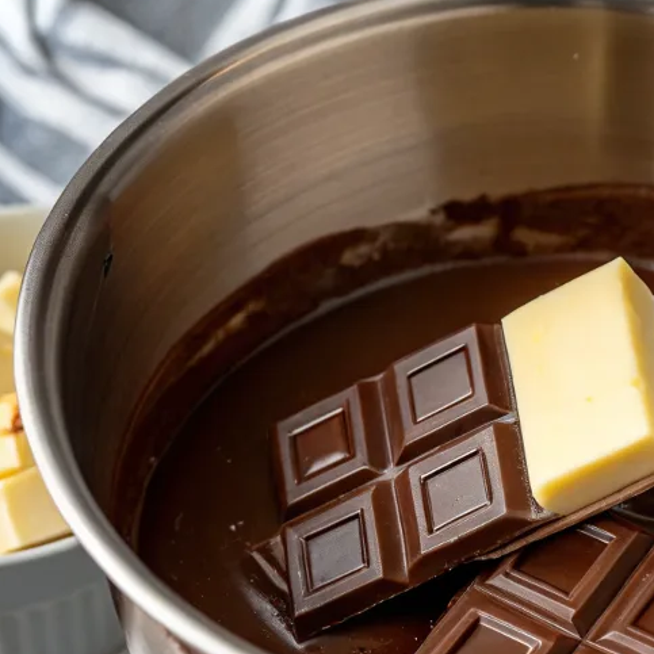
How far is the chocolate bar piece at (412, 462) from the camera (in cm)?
47.8
